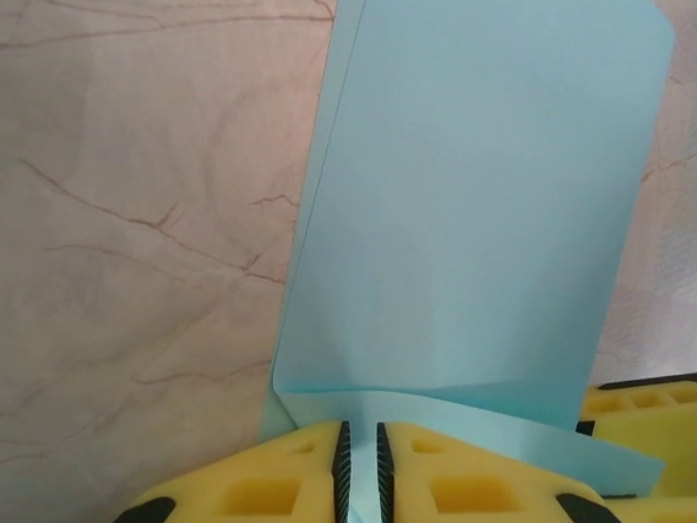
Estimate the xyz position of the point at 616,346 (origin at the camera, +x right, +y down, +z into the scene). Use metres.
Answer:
(0.099, 0.031, 0.173)

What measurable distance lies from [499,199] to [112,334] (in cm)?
7.9

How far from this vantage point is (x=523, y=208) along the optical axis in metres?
0.11

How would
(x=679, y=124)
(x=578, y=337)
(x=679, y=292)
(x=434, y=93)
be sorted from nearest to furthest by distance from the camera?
(x=434, y=93)
(x=578, y=337)
(x=679, y=124)
(x=679, y=292)

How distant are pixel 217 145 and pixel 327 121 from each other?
18 millimetres

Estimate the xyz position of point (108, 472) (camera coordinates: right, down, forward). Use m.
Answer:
(-0.034, 0.030, 0.068)

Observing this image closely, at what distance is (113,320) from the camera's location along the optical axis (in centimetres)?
6.3

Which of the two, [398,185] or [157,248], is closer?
[157,248]

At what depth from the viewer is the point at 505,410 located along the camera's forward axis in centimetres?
11.9

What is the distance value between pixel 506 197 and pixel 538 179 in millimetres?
11

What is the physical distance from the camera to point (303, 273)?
0.08m

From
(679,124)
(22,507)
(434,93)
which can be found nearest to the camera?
(22,507)

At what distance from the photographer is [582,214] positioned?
0.12 meters

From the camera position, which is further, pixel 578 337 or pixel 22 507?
pixel 578 337

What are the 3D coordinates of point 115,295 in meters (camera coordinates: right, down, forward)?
(-0.030, 0.004, 0.063)

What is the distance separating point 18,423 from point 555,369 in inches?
4.69

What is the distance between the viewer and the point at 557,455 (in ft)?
0.41

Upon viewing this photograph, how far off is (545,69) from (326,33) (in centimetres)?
5.6

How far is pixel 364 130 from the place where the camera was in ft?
0.26

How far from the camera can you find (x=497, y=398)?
0.12 meters

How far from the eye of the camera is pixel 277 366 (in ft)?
0.27

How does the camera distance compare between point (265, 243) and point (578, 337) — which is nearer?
point (265, 243)

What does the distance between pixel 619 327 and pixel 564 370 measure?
54 mm
